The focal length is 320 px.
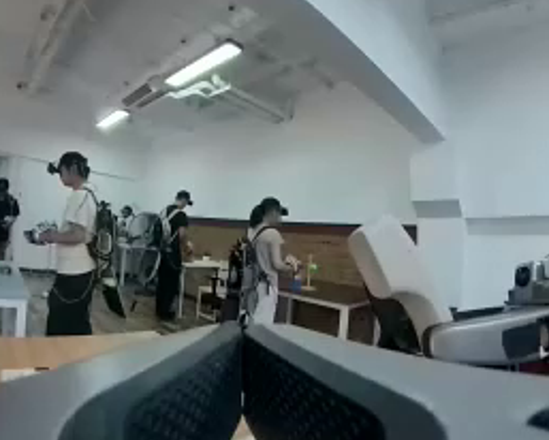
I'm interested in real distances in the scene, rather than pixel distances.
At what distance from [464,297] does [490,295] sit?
0.721 feet

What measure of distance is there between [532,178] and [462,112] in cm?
86.0

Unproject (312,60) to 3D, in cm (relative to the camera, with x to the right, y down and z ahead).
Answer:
(46.1, -175.5, 331.9)

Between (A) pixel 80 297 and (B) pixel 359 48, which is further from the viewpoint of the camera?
(A) pixel 80 297

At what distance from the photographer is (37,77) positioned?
405.1cm

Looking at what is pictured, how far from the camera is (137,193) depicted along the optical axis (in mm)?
6265

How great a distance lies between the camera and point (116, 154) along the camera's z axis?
236.08 inches

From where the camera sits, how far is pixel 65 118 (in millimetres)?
5341

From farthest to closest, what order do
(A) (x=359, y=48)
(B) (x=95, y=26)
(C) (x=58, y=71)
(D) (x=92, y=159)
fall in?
(D) (x=92, y=159) → (C) (x=58, y=71) → (B) (x=95, y=26) → (A) (x=359, y=48)

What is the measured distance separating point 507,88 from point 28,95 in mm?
7246

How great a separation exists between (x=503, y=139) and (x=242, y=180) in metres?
3.234

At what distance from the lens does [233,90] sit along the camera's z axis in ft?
10.885

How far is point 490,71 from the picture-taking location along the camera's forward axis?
2524 millimetres

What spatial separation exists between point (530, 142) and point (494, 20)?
1127 millimetres

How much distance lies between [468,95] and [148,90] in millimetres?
3471

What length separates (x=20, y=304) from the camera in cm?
145.5

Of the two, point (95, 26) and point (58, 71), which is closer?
point (95, 26)

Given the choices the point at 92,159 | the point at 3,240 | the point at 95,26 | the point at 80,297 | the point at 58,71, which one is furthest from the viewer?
the point at 92,159

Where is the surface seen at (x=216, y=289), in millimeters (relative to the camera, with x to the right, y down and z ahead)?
(-721, 899, 4082)

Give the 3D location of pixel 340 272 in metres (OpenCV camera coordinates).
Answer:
(0.732, 0.583, 3.597)

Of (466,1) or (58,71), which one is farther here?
(58,71)

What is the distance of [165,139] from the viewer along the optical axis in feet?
19.317

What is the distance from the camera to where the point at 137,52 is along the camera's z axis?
3.593 metres
